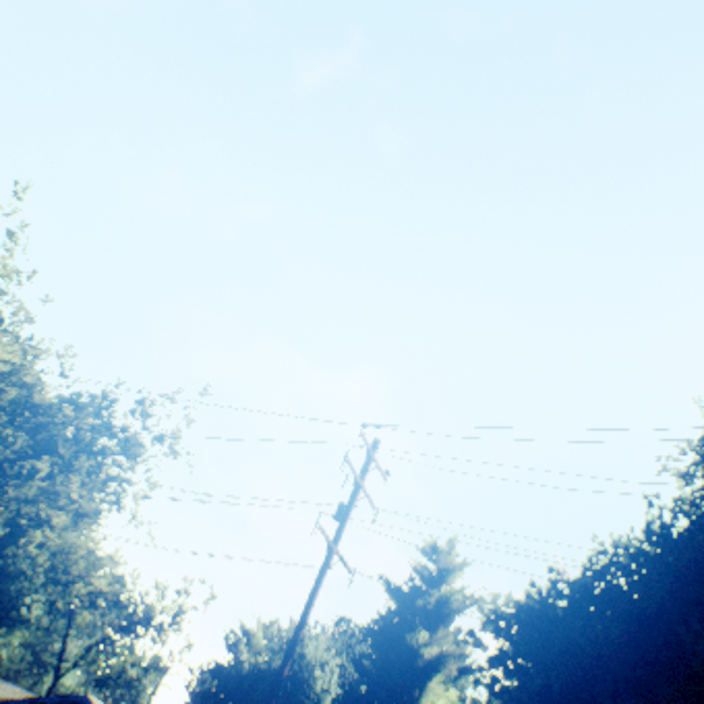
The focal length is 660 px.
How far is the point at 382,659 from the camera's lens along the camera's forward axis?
136ft

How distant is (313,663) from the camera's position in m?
54.6

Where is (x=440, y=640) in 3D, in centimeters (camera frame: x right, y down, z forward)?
(574, 1890, 4300)

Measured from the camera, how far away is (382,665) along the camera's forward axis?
4061 cm

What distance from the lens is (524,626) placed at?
34.7 m

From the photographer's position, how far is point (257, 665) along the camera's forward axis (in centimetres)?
5710

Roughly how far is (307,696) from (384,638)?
18.1 m

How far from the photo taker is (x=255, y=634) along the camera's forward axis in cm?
6942

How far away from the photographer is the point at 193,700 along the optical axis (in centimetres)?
6429

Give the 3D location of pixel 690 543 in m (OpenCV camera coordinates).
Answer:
(12.09, 6.87, 23.68)

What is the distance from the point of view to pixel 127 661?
5221 cm

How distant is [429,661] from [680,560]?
75.2 ft

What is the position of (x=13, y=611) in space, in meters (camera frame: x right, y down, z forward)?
(-36.35, 27.97, 70.32)

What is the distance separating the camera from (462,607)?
146ft
